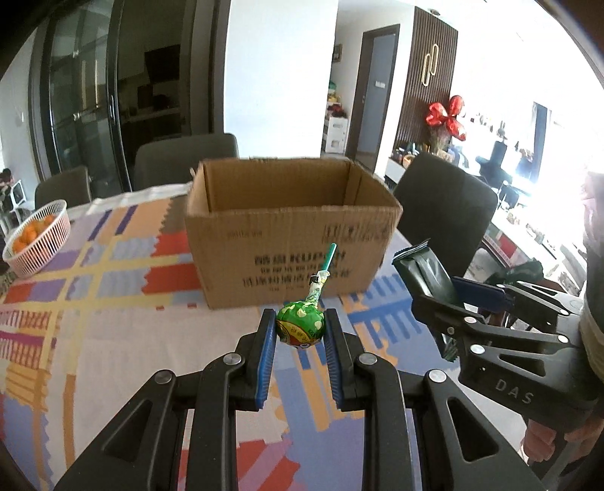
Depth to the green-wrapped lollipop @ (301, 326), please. about 10.7 centimeters
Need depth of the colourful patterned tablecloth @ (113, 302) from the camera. about 27.1 centimeters
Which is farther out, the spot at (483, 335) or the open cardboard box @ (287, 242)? the open cardboard box @ (287, 242)
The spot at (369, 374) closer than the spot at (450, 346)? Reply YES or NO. YES
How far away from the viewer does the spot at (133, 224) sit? about 42.4 centimeters
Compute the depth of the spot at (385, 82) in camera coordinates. about 237.9 centimeters
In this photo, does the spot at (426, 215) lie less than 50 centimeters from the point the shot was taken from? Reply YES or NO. NO
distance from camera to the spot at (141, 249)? about 36.7 centimeters
